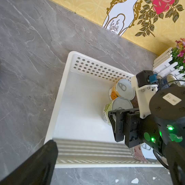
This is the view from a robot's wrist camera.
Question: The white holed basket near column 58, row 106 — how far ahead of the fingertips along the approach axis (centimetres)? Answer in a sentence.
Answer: The fingertips would draw even with the white holed basket near column 58, row 106 after a forward move of 13.3 cm.

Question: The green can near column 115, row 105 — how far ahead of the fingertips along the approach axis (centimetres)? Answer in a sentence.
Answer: The fingertips would draw even with the green can near column 115, row 105 after a forward move of 21.1 cm.

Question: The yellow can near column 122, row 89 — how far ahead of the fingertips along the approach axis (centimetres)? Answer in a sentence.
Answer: The fingertips would draw even with the yellow can near column 122, row 89 after a forward move of 27.2 cm.

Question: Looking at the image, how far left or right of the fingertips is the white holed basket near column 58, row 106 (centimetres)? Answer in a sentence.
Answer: Lining my fingers up with the white holed basket near column 58, row 106 takes a sideways move of 10.9 cm to the left.

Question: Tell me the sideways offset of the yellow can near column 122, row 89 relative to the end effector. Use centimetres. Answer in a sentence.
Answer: Lining my fingers up with the yellow can near column 122, row 89 takes a sideways move of 4.3 cm to the right.

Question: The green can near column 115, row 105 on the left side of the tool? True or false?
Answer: false

